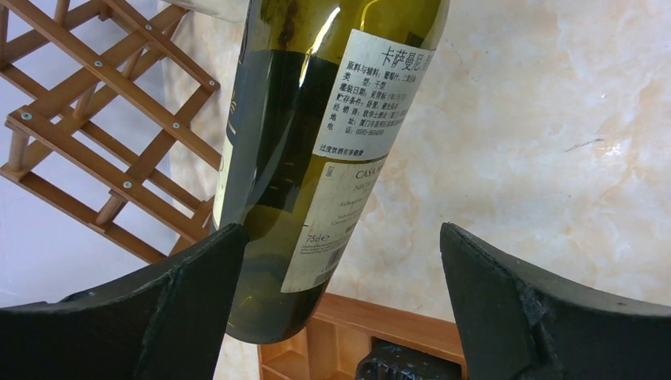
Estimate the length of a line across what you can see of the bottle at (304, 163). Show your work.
Real size ≈ 6.7 cm
Opposite edges: (222, 148), (376, 176)
Size in pixels = √((376 − 222)² + (176 − 148)²) = 157 px
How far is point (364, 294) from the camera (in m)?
0.359
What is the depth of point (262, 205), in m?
0.141
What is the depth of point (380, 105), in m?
0.124
